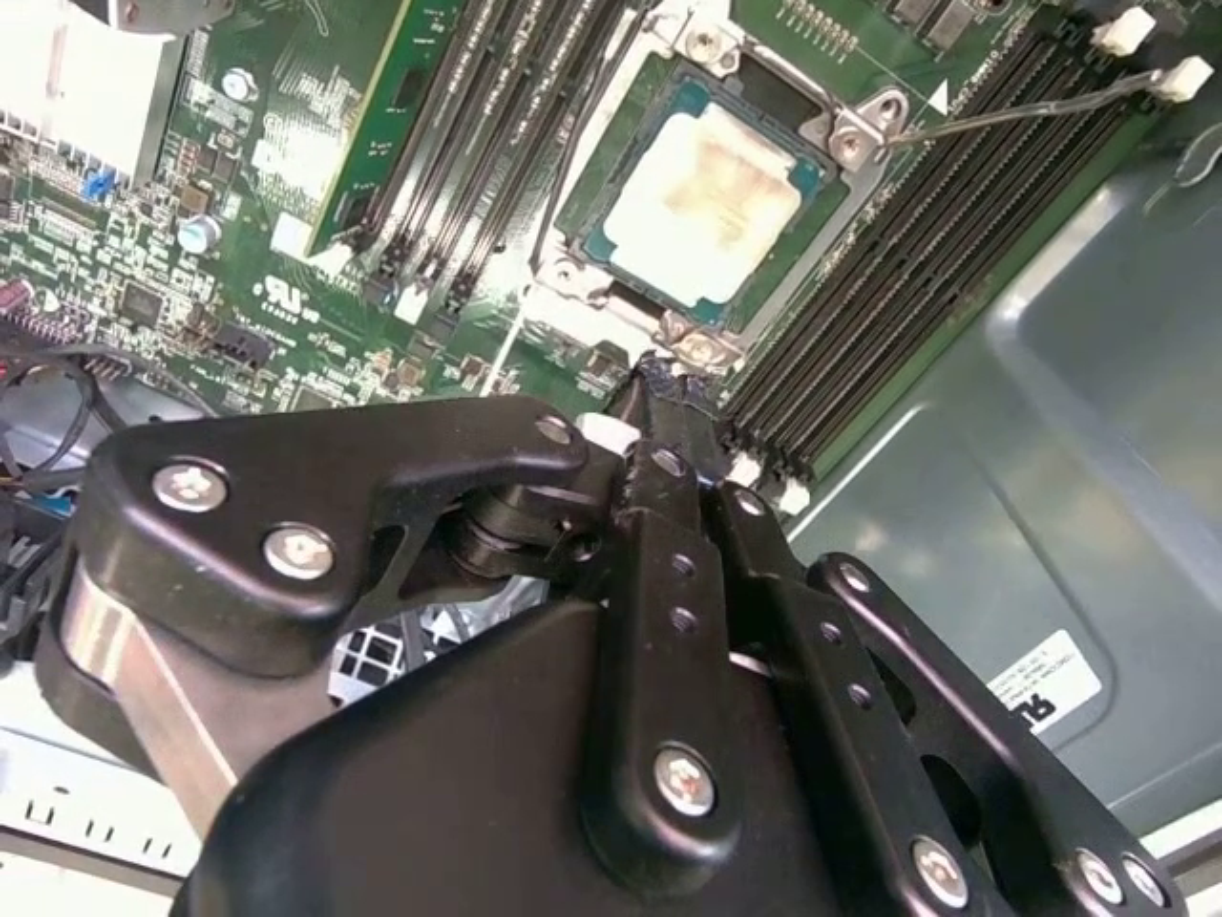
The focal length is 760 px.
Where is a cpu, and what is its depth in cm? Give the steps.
Position in the image: (715, 191)
Opposite edges: (649, 286), (754, 132)
Span in the image = √((754 − 649)² + (286 − 132)²) = 186 px
True span ≈ 4.9 cm
Depth = focal length × true span ÷ span in the image = 760 × 4.9 ÷ 186 = 20.0 cm
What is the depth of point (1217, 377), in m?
0.158
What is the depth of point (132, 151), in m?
0.199
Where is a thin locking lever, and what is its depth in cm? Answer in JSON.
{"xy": [1032, 109], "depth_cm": 19.3}
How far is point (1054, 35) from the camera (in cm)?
18.2
